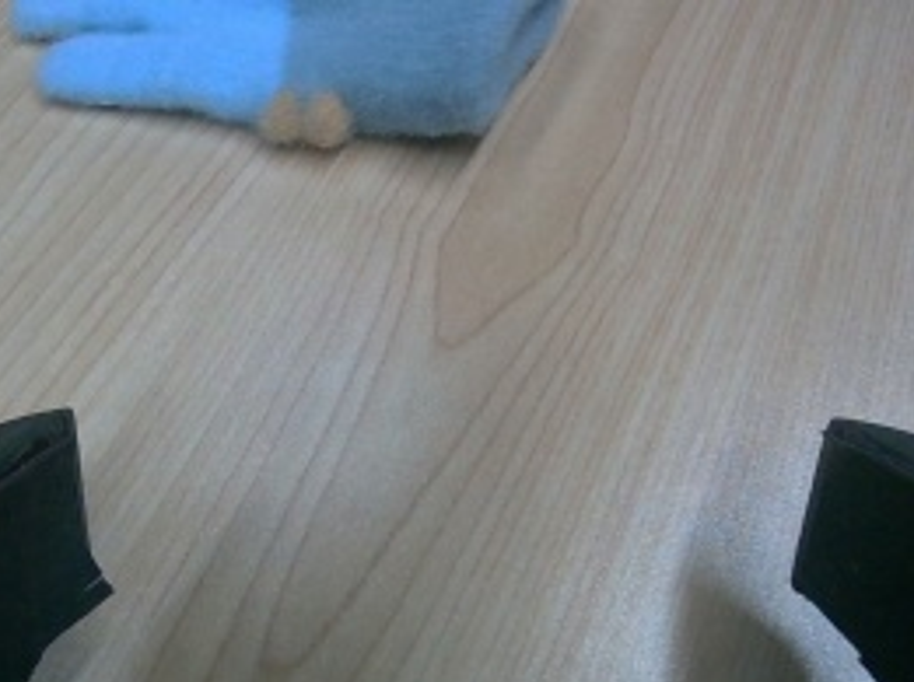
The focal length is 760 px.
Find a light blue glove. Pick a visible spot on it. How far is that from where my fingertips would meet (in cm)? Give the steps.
Where the fingertips would meet: pixel (436, 470), depth: about 11.4 cm
Light blue glove: pixel (316, 71), depth: about 15.0 cm
Ahead = object depth - fingertip depth = 15.0 - 11.4 = 3.6 cm
Right of the fingertips: about -2.0 cm
Down from the fingertips: about -7.6 cm
Straight-line distance = sqrt(ahead^2 + right^2 + down^2) = sqrt(3.6^2 + (-2.0)^2 + (-7.6)^2) = 8.6 cm
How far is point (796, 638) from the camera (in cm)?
9.9
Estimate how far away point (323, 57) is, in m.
0.149
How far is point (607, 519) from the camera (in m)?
0.110
